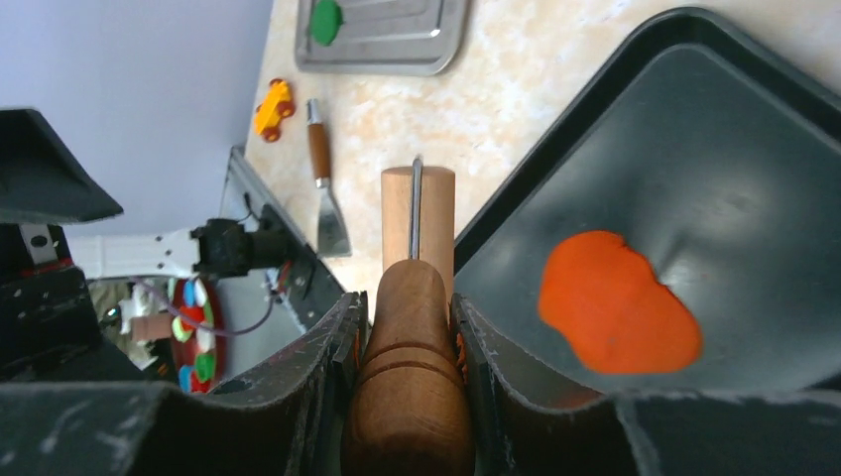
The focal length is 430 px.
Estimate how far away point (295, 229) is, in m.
0.694
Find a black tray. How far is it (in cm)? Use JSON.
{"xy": [684, 159], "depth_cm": 28.3}
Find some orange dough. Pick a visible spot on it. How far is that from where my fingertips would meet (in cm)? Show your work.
Where the fingertips would meet: at (409, 300), depth ≈ 14.9 cm
Orange dough: at (629, 327), depth ≈ 31.2 cm
Ahead = object depth - fingertip depth = 31.2 - 14.9 = 16.3 cm
Right of the fingertips ≈ 15.6 cm
Down from the fingertips ≈ 4.3 cm
Total distance = √(ahead² + right² + down²) = √(16.3² + 15.6² + 4.3²) = 23.0 cm
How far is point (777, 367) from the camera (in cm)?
25.2
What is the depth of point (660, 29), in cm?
27.8
